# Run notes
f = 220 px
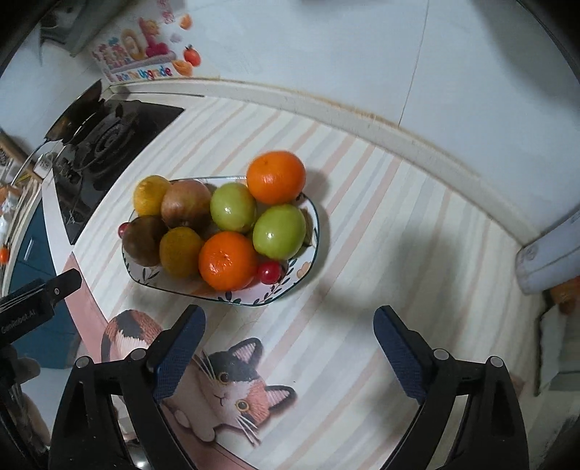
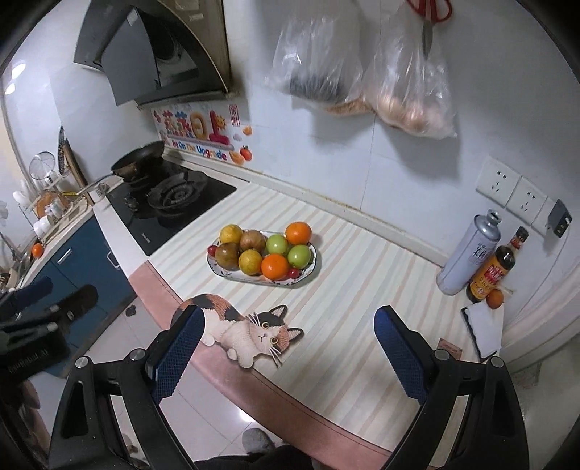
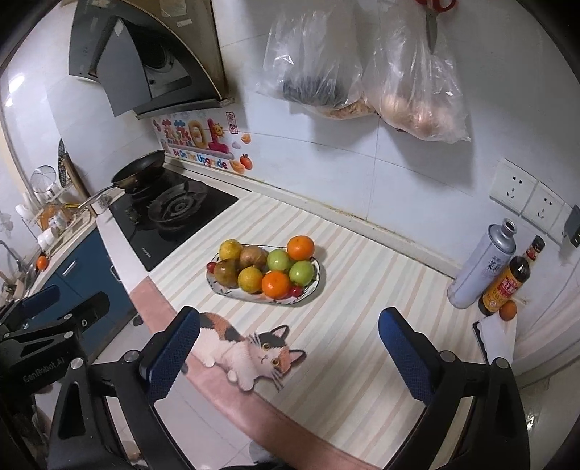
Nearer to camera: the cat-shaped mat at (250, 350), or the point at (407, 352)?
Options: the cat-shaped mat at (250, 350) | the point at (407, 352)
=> the point at (407, 352)
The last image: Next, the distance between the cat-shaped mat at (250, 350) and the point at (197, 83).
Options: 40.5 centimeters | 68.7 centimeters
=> 68.7 centimeters
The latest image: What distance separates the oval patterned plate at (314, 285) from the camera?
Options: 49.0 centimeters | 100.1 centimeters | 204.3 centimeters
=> 49.0 centimeters
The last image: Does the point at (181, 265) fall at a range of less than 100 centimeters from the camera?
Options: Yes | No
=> Yes
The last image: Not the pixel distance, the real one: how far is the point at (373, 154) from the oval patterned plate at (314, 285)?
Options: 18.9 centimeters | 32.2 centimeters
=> 32.2 centimeters
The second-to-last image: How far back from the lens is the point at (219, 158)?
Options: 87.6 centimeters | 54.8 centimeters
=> 87.6 centimeters
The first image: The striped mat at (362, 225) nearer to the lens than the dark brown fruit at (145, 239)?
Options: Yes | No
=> No
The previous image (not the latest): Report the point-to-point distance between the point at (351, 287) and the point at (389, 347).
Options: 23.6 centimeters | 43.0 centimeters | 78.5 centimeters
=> 43.0 centimeters
